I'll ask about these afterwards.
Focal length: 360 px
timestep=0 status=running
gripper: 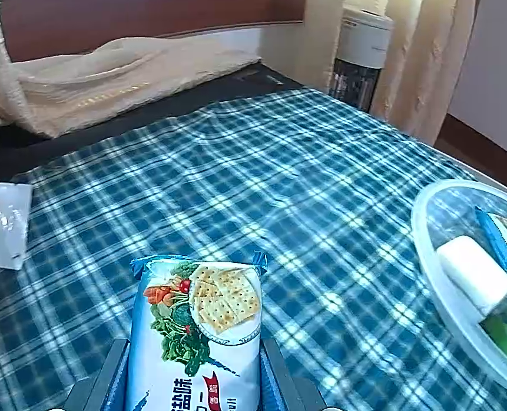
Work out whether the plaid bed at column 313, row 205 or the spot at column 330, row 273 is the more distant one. the plaid bed at column 313, row 205
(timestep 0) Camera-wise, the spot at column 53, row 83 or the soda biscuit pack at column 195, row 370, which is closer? the soda biscuit pack at column 195, row 370
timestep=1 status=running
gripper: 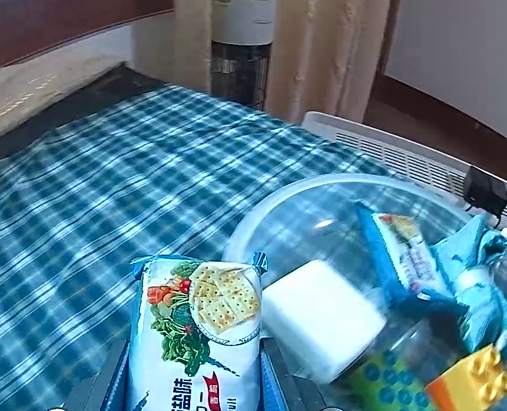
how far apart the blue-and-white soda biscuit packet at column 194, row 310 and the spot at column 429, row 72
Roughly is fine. 264 centimetres
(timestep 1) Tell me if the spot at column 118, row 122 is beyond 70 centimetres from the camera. nope
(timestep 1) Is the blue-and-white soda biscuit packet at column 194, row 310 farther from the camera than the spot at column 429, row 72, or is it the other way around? the spot at column 429, row 72
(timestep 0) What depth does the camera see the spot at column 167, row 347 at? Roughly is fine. 10 centimetres
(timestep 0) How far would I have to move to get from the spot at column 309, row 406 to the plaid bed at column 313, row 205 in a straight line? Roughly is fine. 22 centimetres
